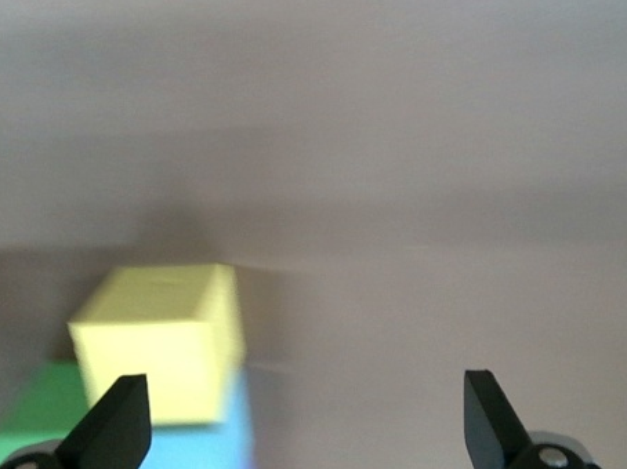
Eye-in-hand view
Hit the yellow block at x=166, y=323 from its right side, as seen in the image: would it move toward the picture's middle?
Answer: no
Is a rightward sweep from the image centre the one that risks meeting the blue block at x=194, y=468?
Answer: no
